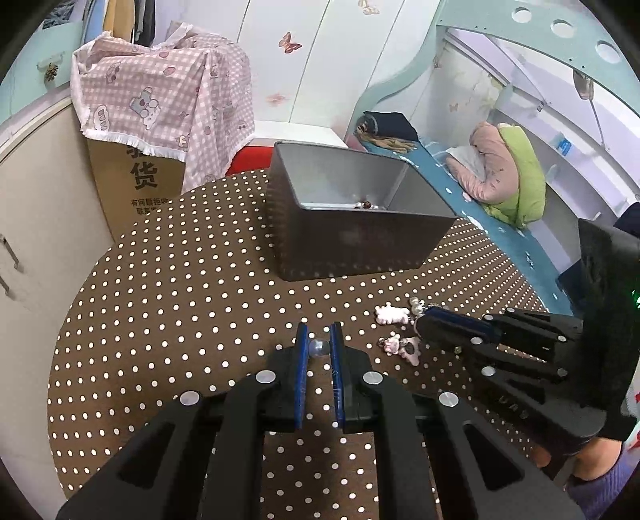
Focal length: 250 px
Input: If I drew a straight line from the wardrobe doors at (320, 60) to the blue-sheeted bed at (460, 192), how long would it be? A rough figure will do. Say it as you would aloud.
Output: one thousand one hundred four millimetres
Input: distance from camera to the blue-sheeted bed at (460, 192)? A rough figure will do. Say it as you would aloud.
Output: one thousand two hundred thirty-three millimetres
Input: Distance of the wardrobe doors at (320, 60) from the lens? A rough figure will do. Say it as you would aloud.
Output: one thousand seventeen millimetres
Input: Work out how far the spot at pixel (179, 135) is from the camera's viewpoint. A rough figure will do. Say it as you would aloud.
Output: five hundred thirteen millimetres
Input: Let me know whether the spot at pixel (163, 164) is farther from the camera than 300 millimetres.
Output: yes
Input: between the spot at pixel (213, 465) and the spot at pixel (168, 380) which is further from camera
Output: the spot at pixel (168, 380)
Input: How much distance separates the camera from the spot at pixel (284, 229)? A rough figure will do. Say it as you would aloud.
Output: one hundred sixty millimetres
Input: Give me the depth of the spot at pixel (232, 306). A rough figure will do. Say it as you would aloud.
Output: one hundred sixty millimetres
